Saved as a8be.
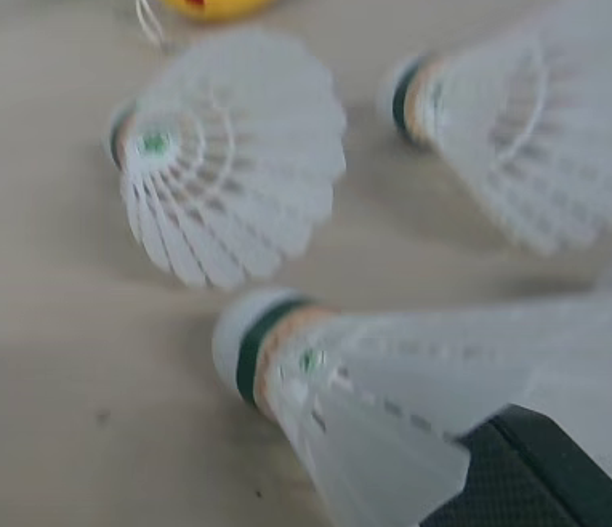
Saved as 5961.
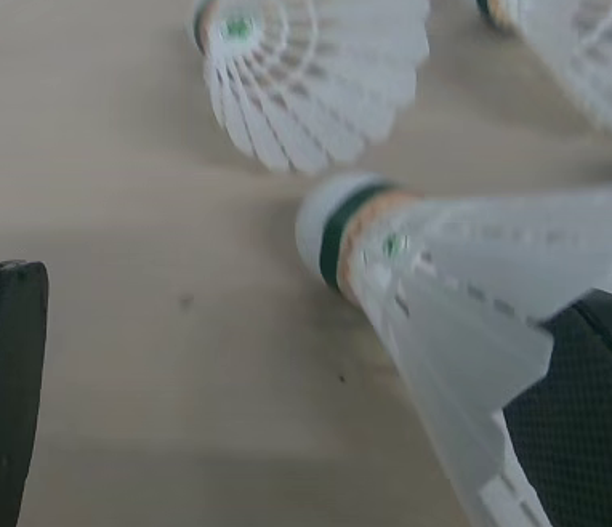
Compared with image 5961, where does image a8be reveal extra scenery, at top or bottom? top
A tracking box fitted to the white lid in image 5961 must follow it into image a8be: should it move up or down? down
